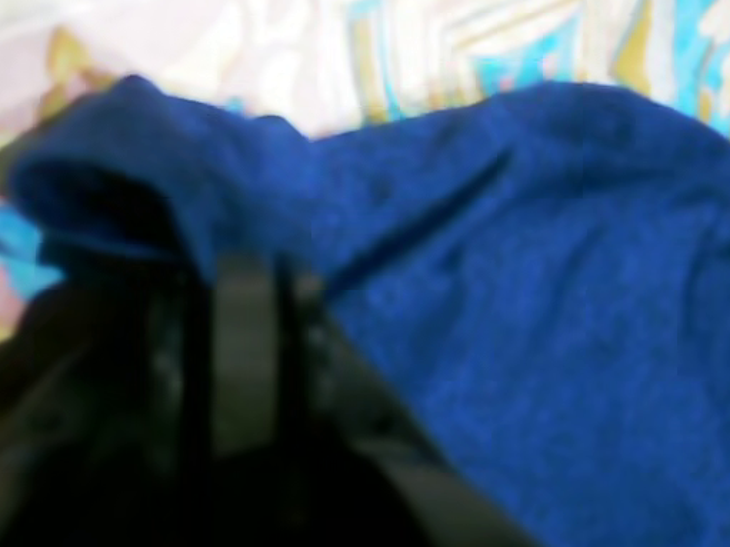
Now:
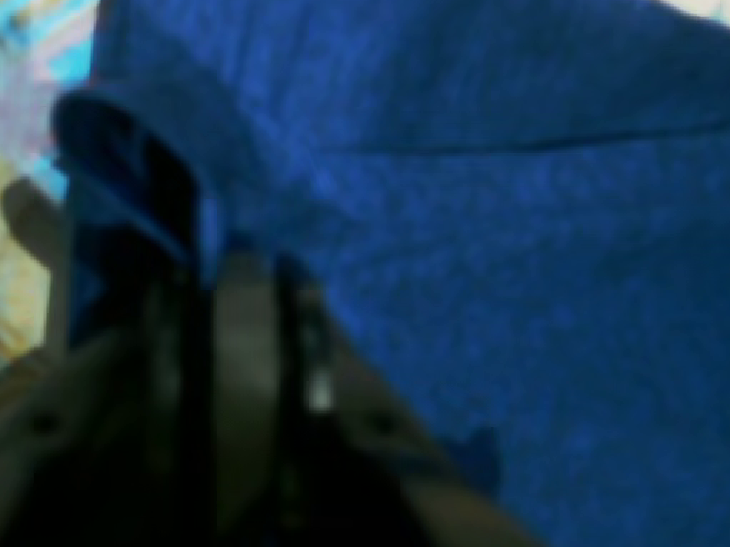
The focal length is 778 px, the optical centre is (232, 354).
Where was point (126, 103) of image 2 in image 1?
moved
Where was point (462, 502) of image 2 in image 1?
on the gripper
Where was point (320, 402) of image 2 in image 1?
on the gripper
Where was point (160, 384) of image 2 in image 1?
on the gripper
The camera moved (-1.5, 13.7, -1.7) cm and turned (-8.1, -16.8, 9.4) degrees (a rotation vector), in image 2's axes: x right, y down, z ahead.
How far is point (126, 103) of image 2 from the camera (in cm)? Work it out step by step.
Same point in image 1: it moved, so can't triangulate
Depth by eye ≈ 11.6 cm
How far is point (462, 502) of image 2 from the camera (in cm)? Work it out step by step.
Same point in image 1: it moves with the camera, so can't triangulate
Depth by eye ≈ 7.6 cm
